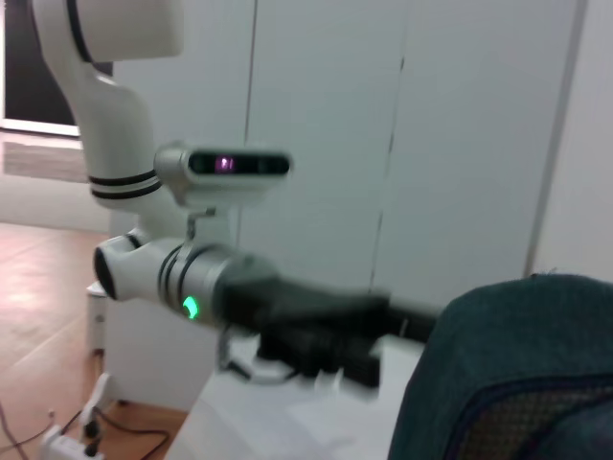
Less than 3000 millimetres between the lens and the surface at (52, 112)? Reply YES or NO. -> NO
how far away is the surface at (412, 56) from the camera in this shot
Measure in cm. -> 117.5 centimetres
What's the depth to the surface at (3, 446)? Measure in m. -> 1.820 metres
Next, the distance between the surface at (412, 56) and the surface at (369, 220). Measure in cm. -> 35.7 centimetres
